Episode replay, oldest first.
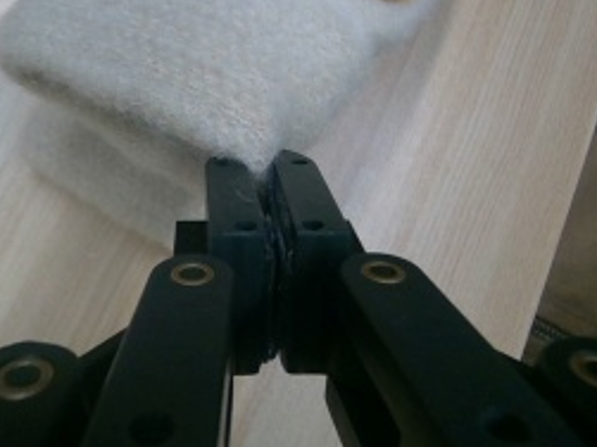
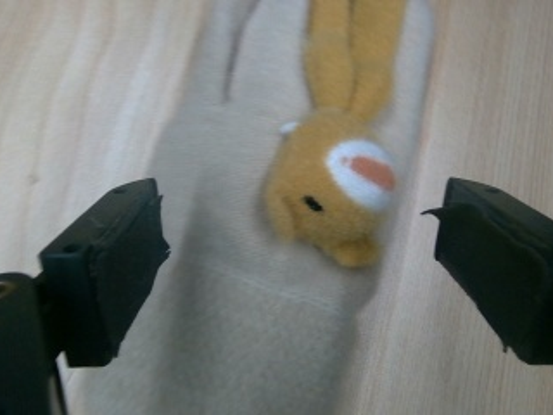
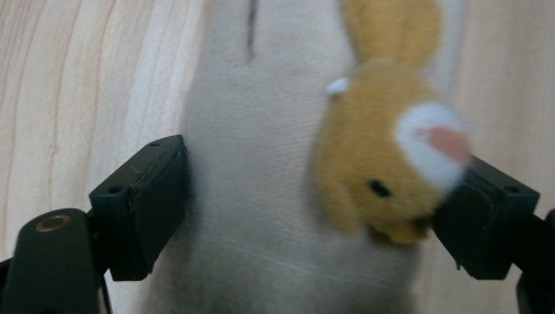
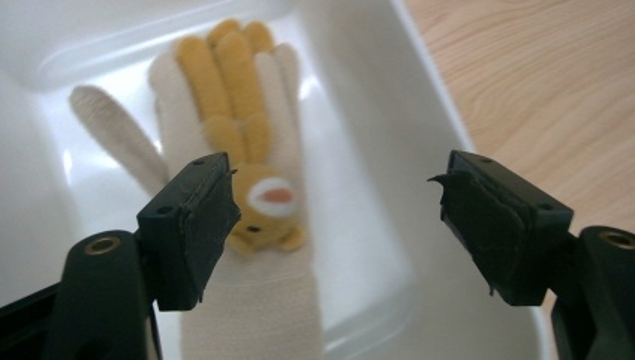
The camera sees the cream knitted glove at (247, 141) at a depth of 18.6 cm.
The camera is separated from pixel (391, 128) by 23.1 cm.
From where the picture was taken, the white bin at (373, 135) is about 22.9 cm away.
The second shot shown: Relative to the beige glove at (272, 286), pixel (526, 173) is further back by 4.6 cm.
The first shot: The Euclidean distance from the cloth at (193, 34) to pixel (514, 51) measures 14.7 cm.
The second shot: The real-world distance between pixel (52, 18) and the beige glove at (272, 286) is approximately 15.2 cm.
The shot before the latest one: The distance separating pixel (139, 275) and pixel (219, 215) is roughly 2.6 cm.
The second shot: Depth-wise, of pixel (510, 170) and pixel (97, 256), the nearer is pixel (97, 256).
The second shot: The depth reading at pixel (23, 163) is 14.9 cm.
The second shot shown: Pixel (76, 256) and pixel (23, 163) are 11.3 cm apart.
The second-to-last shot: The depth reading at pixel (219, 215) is 8.5 cm.
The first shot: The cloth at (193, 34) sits 11.8 cm from the camera.
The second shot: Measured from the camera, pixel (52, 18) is 16.3 cm away.
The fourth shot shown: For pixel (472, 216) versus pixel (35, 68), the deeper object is pixel (35, 68).
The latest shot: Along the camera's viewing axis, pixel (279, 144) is 18.9 cm out.
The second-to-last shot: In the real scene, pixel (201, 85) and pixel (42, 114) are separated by 6.8 cm, point to point.
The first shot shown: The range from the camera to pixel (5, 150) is 15.0 cm.
